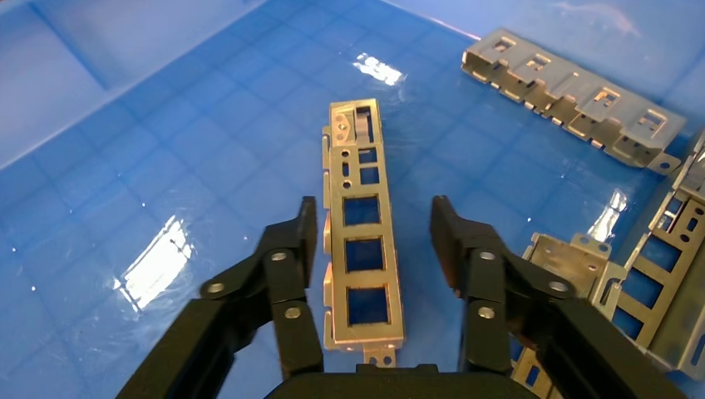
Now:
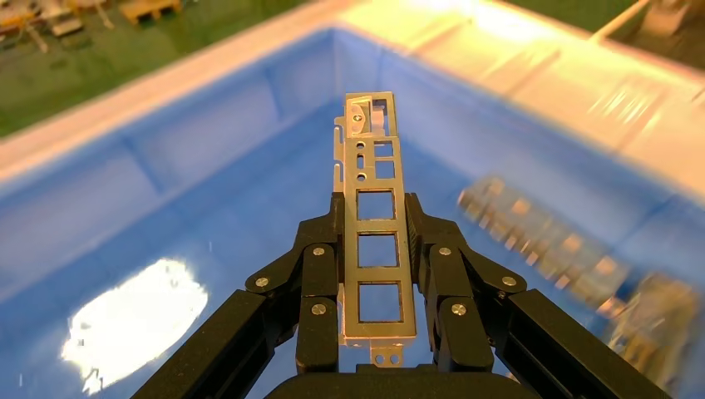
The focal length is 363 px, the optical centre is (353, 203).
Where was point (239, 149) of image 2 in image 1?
[197, 38]
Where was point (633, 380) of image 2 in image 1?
on the gripper
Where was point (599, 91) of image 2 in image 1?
out of view
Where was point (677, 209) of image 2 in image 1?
out of view
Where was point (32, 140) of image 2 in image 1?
out of view
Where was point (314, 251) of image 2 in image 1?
on the gripper
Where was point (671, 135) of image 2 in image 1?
out of view
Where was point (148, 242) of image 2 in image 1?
[97, 147]
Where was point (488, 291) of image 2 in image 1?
on the gripper
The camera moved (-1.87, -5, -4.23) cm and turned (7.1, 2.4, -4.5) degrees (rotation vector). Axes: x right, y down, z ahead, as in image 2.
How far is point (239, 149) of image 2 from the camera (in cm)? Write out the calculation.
In image 1: (197, 38)
Lens distortion: small
Without the rotation = (197, 38) rotated by (-7.1, -2.4, 4.5) degrees = (198, 76)
Parallax in y = 76 - 149 = -73 px
Pixels from centre = 76 - 203 = -127 px
Depth = (focal length · move down - pixels from centre · move ahead) / parallax = (363 · (-5) - (-127) · (-4.23)) / (-73) = (-1815 - 537.21) / (-73) = -2352.21 / (-73) = 32.2 cm
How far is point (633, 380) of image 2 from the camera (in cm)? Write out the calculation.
In image 1: it moves with the camera, so can't triangulate
Depth ≈ 7.4 cm
